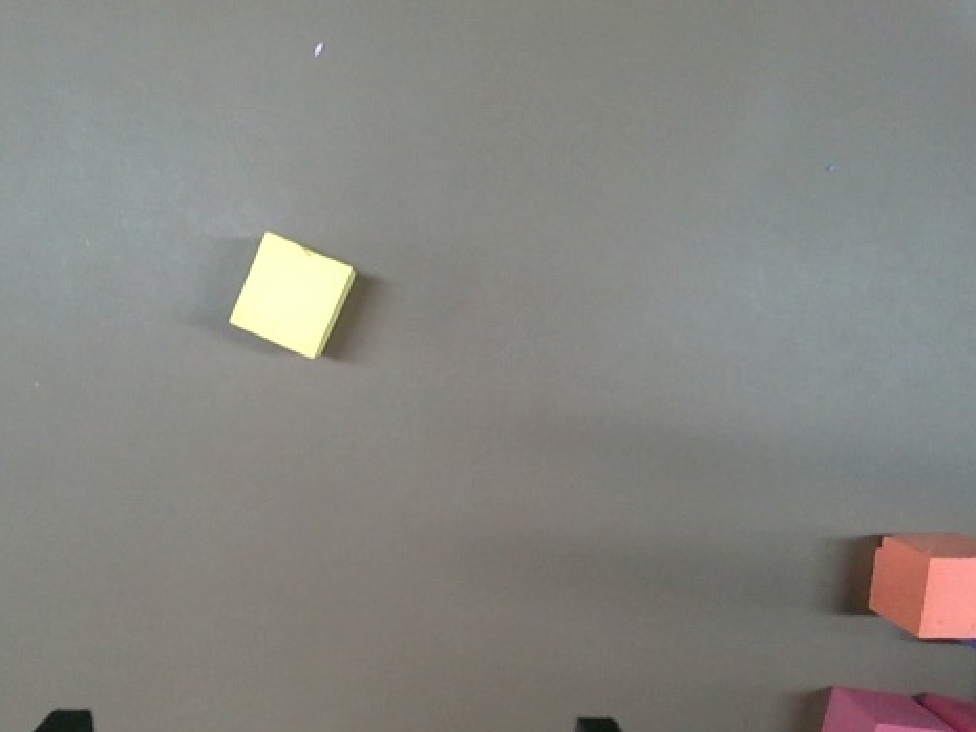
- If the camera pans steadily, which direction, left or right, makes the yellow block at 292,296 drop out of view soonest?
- Right
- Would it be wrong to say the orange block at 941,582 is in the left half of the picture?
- Yes
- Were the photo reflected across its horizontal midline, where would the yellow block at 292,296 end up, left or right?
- Left
